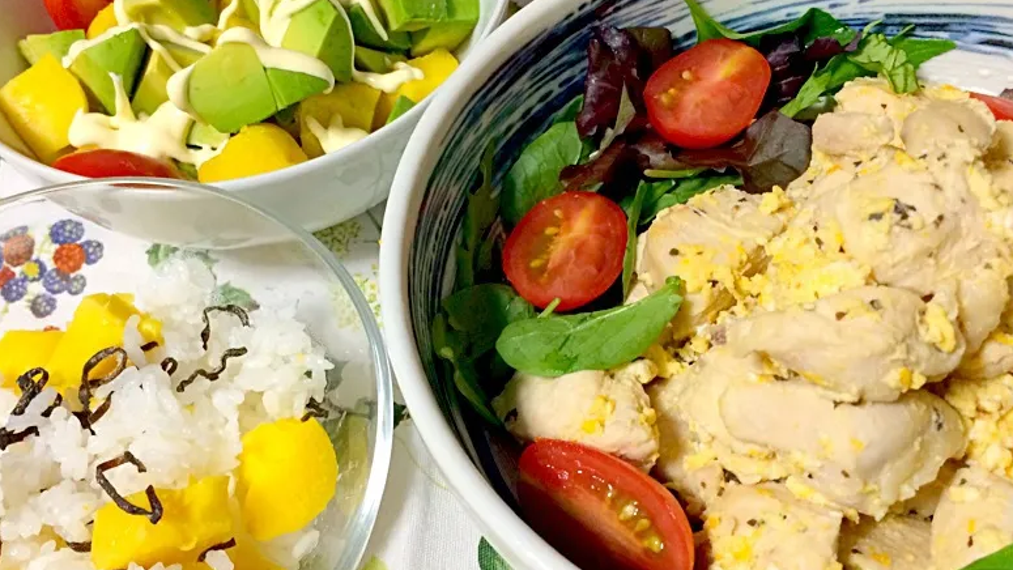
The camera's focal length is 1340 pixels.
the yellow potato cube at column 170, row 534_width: 0.023 m.
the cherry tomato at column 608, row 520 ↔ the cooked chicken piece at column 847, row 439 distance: 0.047 m.
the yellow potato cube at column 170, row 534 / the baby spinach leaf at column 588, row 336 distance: 0.095 m.
